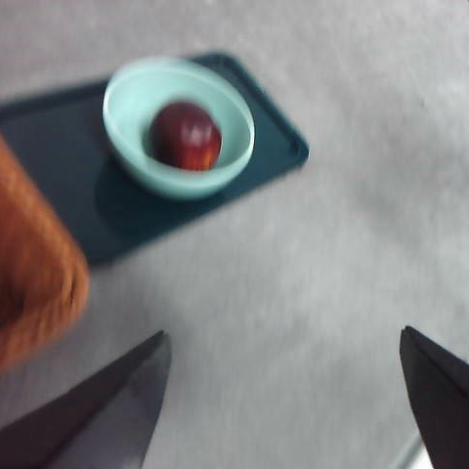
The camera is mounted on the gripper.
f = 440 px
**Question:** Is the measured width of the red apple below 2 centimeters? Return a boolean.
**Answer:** False

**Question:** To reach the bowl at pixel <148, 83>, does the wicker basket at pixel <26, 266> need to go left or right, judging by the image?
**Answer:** Right

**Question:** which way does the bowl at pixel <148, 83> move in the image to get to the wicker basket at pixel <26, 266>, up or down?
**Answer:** Down

